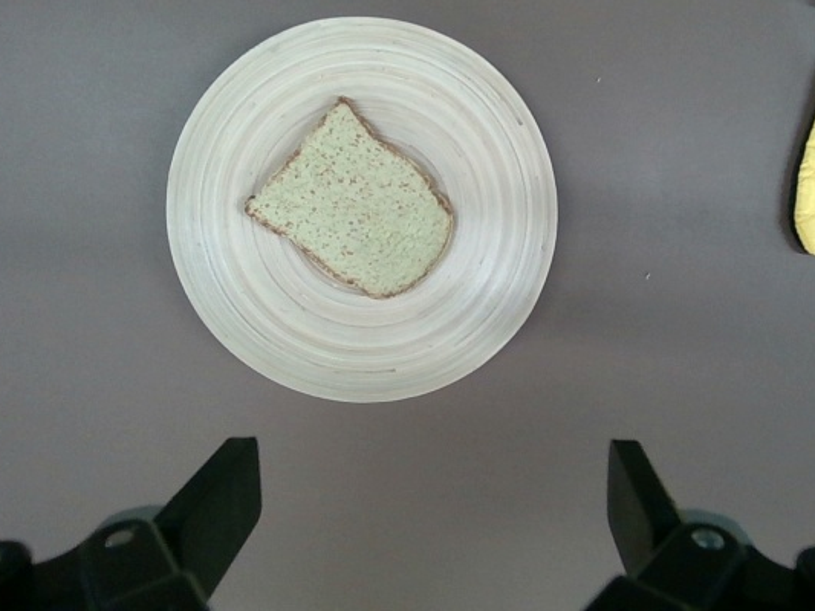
[INFO] viewer distance to the plate at (482, 184): 498 millimetres.
[INFO] the plate at (482, 184) width: 313 millimetres.
